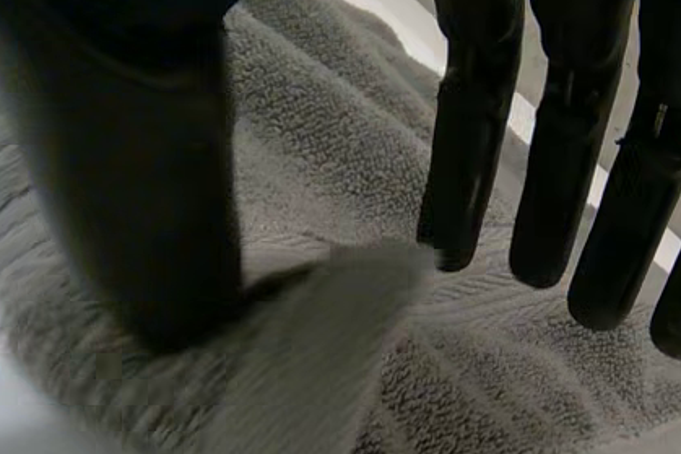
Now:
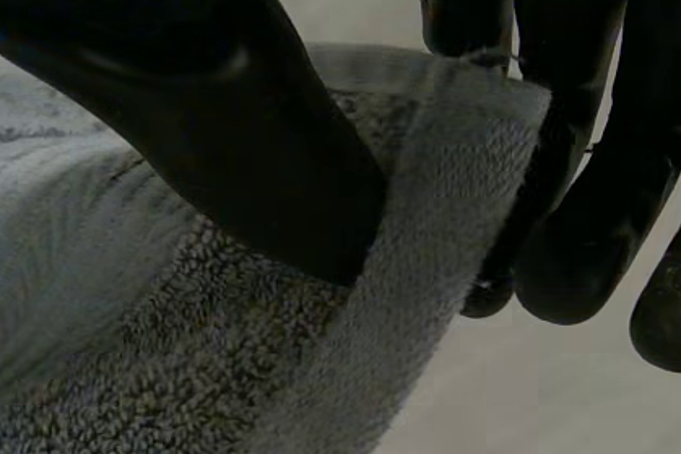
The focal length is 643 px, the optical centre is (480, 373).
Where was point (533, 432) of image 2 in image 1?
out of view
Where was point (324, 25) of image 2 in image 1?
out of view
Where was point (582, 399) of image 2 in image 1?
out of view
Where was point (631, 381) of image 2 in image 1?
out of view
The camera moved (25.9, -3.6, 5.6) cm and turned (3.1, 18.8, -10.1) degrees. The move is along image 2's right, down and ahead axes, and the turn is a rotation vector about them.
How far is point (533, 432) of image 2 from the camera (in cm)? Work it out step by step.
Match in image 1: out of view, so can't triangulate
Estimated depth ≈ 55.2 cm
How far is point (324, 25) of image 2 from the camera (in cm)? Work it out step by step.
Match in image 1: out of view, so can't triangulate
Estimated depth ≈ 56.1 cm
